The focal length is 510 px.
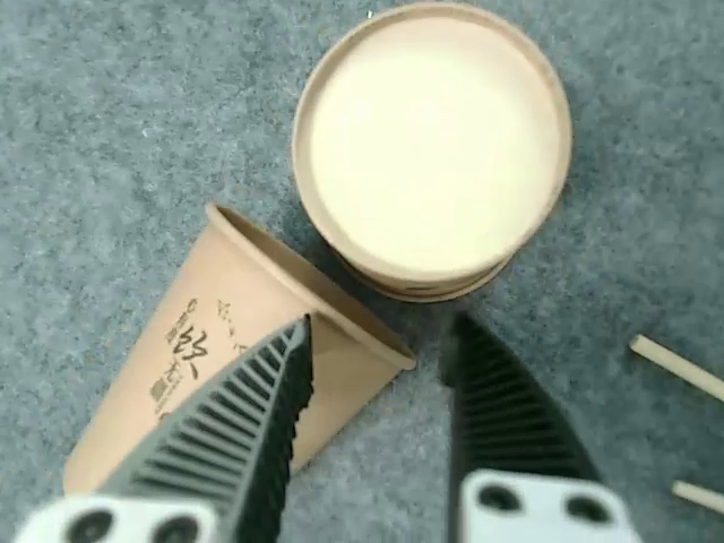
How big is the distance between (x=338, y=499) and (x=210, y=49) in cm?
17.9

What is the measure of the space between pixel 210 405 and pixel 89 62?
0.560ft

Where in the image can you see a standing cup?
(430, 148)

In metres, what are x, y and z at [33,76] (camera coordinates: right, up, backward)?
(-0.129, 0.077, -0.208)

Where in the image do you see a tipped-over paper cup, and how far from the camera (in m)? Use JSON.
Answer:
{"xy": [216, 341], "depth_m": 0.156}

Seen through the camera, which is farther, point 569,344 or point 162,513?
point 569,344

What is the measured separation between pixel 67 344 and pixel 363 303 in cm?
12.7

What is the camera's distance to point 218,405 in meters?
0.10

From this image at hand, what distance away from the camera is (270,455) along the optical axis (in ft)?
0.31

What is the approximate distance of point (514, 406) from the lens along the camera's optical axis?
0.10 meters

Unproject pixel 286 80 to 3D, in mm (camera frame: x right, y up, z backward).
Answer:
(-25, 72, -200)

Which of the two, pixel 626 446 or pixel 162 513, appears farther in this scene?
pixel 626 446

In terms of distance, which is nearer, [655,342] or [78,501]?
[78,501]

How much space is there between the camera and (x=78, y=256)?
0.705 ft

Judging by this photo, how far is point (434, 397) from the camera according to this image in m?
0.19

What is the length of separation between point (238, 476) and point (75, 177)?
0.570 feet

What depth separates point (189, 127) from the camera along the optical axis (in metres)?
0.20

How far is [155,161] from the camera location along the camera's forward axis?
207 mm

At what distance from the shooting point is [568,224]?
0.606ft
